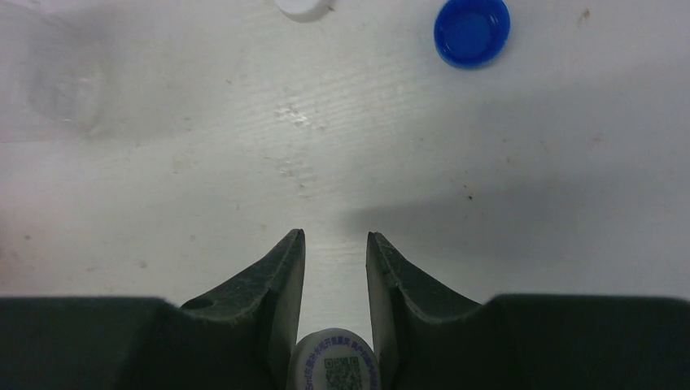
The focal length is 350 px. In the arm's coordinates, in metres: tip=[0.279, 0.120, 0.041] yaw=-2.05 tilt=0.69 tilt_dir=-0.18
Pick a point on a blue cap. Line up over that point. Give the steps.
Blue cap: pixel (473, 20)
Where the gripper would land: (352, 214)
Offset right in the image ≈ 0.052 m
Offset up in the image ≈ 0.090 m
Image right, in the arm's axes = (cos(yaw), sin(yaw)) = (cos(-2.05), sin(-2.05)) = (-0.461, -0.887)
Image up, in the arm's axes = (-sin(yaw), cos(yaw)) = (0.887, -0.461)
Move = offset right × image right + offset up × image up = 0.052 × (-0.461, -0.887) + 0.090 × (0.887, -0.461) = (0.056, -0.088) m
New position = tip + move = (0.279, 0.120) + (0.056, -0.088) = (0.335, 0.032) m
Length of the move = √(0.056² + (-0.088)²) = 0.104 m
Lined up before the move (within 0.02 m)? 0.104 ≥ 0.02, so no
